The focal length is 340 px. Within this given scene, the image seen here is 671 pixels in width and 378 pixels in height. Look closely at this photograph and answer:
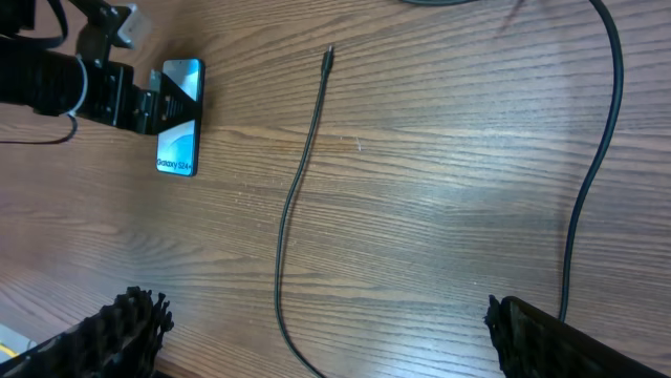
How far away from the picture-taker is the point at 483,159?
30.6cm

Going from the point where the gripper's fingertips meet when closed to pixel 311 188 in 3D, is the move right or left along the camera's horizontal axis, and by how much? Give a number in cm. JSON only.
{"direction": "left", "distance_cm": 2.3}

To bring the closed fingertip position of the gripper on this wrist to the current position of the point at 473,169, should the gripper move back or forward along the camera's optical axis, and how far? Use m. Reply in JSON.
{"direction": "forward", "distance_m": 0.215}

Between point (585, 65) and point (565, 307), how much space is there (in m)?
0.197

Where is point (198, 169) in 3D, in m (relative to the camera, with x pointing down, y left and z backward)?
(-0.024, 0.182, -0.463)

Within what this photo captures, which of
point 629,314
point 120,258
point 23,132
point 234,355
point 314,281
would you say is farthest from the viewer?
point 23,132

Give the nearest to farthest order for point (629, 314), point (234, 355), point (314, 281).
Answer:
point (629, 314) → point (314, 281) → point (234, 355)

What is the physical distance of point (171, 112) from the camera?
383 millimetres

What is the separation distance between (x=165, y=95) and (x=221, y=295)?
0.260 meters

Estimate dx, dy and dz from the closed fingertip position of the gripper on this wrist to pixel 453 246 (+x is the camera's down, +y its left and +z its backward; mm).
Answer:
(20, -114, -225)

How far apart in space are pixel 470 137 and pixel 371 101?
10.4 centimetres

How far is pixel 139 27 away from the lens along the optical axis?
37.3 centimetres

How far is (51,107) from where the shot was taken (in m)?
0.317

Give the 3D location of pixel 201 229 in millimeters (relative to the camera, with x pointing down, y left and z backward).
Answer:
(57, 178, -463)

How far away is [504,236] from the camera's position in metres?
0.300

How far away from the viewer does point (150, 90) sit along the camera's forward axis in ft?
1.152

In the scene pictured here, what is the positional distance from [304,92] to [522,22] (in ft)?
0.721

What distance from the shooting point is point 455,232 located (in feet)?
1.044

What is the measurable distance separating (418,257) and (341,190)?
10.6 centimetres

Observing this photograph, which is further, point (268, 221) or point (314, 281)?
point (268, 221)

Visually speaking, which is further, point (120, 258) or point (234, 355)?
point (120, 258)

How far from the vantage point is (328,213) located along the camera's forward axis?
377mm

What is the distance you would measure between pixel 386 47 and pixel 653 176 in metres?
0.246

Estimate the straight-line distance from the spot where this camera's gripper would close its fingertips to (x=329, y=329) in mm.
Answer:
312

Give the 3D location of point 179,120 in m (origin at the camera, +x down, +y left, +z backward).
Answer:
(-0.080, 0.181, -0.402)

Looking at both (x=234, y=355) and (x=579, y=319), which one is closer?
(x=579, y=319)

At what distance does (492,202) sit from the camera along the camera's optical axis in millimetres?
304
